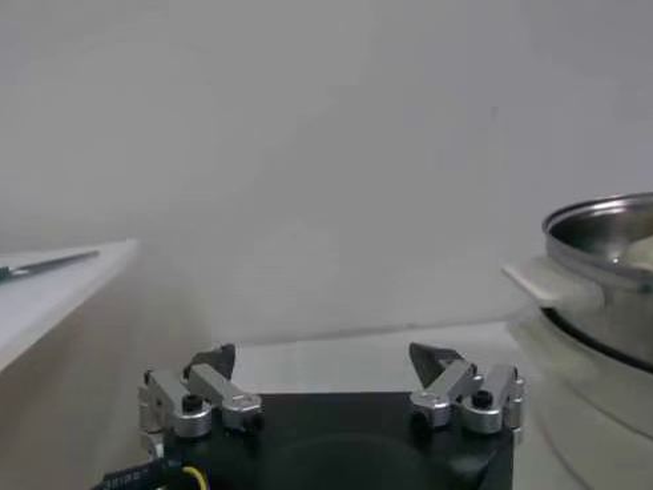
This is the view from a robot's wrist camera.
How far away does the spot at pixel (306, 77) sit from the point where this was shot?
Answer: 0.607 meters.
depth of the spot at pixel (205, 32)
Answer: 0.582 meters.
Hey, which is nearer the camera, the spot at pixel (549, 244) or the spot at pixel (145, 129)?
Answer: The spot at pixel (549, 244).
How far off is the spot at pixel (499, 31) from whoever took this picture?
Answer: 0.608 meters.
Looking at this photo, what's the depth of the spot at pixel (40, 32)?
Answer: 0.569 meters.
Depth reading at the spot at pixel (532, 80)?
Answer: 0.628 meters.
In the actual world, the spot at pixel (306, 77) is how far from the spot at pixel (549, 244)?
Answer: 0.387 meters.
